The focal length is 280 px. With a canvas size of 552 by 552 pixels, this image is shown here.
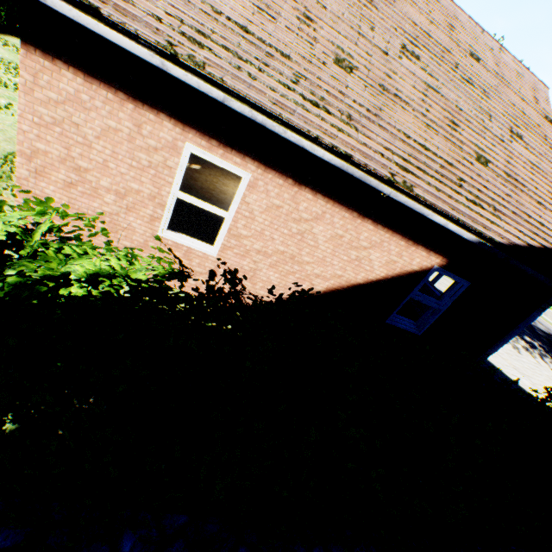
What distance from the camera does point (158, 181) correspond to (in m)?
4.28

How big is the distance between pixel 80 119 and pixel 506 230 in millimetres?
7322

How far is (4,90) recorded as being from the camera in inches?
374

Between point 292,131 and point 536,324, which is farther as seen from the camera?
point 536,324

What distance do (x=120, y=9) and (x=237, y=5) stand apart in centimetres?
169

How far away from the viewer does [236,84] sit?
356 centimetres

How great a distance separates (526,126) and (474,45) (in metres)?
2.49

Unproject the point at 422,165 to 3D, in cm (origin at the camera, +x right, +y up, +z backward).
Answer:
(250, 189, -472)

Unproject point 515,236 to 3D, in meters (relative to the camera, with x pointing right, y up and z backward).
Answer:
(4.60, 0.75, -5.31)

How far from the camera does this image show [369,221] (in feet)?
16.0

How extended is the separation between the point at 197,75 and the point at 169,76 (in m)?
0.36

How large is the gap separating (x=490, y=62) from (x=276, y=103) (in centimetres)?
737

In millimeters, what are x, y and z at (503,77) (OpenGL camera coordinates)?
(6028, 5273, -7320)

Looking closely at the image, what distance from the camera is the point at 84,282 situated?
4.55 ft

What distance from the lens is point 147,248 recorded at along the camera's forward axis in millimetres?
4852

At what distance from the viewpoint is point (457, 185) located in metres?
4.98

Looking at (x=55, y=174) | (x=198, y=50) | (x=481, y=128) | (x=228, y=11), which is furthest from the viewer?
(x=481, y=128)

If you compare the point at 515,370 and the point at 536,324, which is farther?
the point at 536,324

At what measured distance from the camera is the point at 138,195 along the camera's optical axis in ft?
14.3

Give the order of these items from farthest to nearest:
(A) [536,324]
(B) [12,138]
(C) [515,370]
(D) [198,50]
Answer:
(A) [536,324] → (C) [515,370] → (B) [12,138] → (D) [198,50]

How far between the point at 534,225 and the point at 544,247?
50cm

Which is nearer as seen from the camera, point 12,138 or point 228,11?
point 228,11

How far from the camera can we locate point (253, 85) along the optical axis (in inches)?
144
